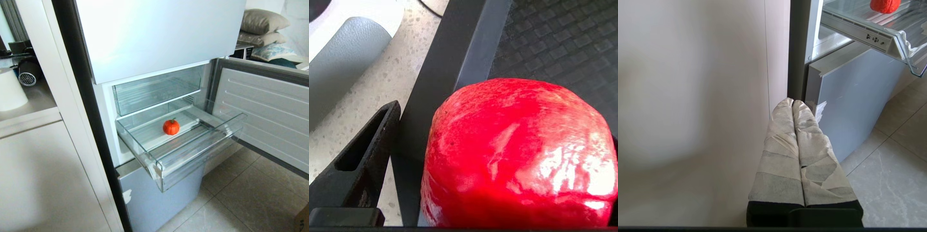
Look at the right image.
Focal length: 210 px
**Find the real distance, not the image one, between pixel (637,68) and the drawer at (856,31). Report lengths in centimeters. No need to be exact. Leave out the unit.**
44

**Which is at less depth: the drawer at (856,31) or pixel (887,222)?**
drawer at (856,31)

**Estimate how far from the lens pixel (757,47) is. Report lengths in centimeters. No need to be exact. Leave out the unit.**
44

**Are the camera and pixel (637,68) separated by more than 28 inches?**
Nope

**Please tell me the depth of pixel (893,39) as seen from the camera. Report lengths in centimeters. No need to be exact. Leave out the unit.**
42

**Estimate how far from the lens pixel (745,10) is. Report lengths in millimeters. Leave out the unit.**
372

